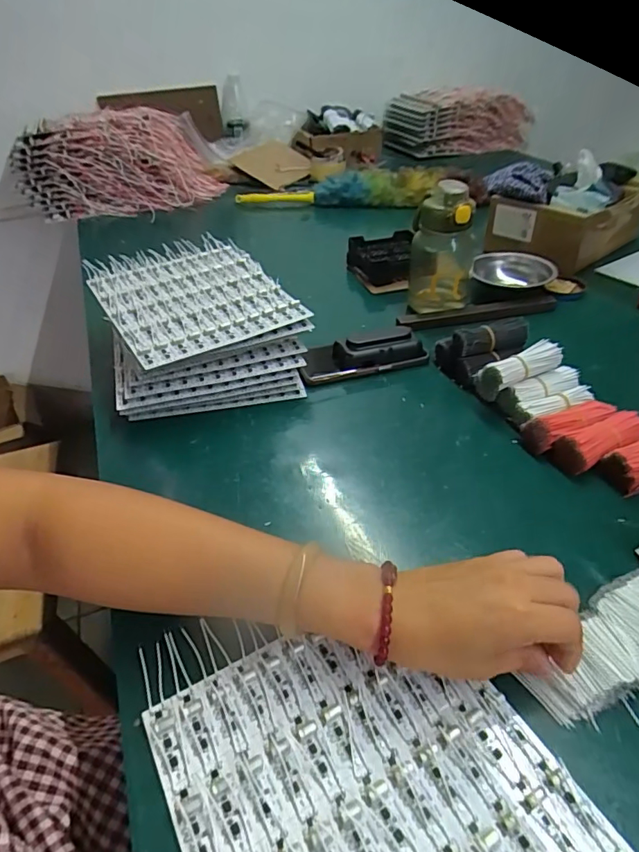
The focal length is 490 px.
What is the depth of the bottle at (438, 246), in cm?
69.5
